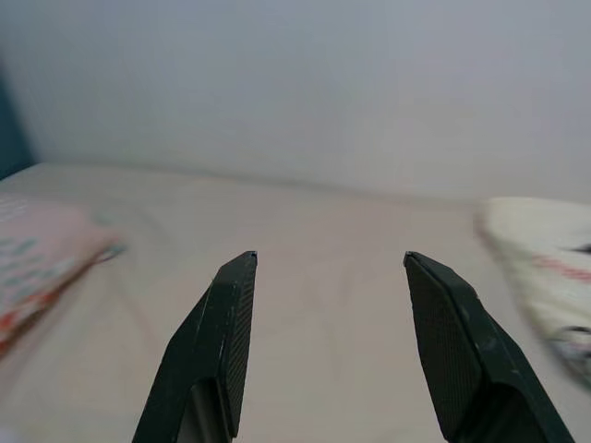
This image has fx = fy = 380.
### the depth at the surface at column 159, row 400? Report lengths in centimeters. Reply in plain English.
Seen from the camera, the surface at column 159, row 400 lies at a depth of 6.2 centimeters.

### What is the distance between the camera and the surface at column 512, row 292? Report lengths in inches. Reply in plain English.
The surface at column 512, row 292 is at a depth of 25.6 inches.

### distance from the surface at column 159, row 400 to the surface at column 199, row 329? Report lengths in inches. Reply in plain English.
The estimated distance from the surface at column 199, row 329 to the surface at column 159, row 400 is 0.6 inches.

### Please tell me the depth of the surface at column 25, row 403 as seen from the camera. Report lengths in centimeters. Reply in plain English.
The surface at column 25, row 403 has a depth from the camera of 46.3 centimeters.

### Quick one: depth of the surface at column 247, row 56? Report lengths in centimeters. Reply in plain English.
From where the picture was taken, the surface at column 247, row 56 is about 81.9 centimeters away.

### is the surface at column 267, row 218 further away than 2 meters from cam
Nope

